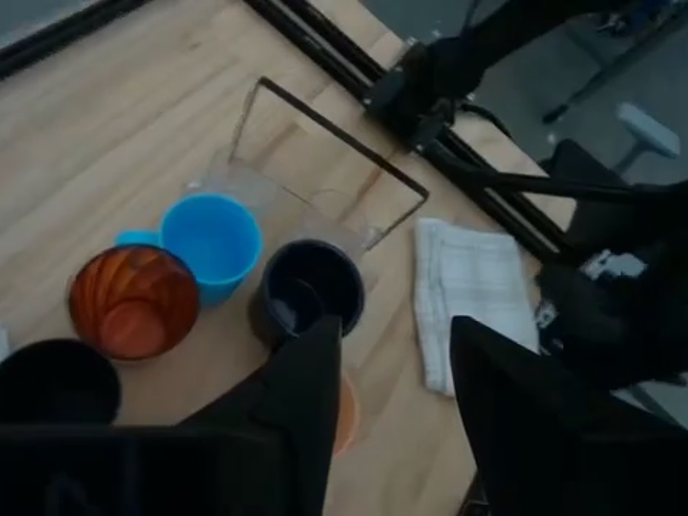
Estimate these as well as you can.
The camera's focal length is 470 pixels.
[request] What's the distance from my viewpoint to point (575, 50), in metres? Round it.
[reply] About 2.74 metres from the camera.
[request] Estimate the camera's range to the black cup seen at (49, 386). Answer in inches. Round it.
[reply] It's roughly 12 inches from the lens.
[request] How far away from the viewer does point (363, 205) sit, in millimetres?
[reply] It's roughly 667 millimetres from the lens.
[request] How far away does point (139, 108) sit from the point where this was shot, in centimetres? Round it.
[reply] The depth is 57 centimetres.
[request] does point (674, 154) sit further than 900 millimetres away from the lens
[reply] yes
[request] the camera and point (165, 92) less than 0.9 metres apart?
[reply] yes
